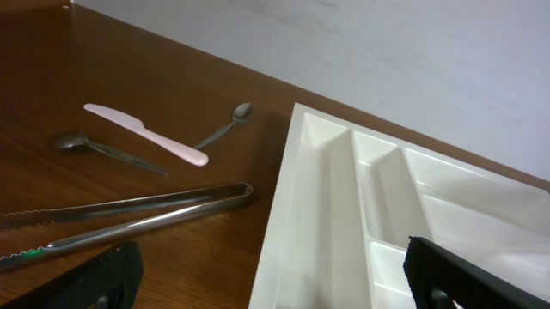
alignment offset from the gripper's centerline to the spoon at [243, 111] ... left by 2.1 inches, down by 2.6 inches
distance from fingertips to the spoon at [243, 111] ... 15.2 inches
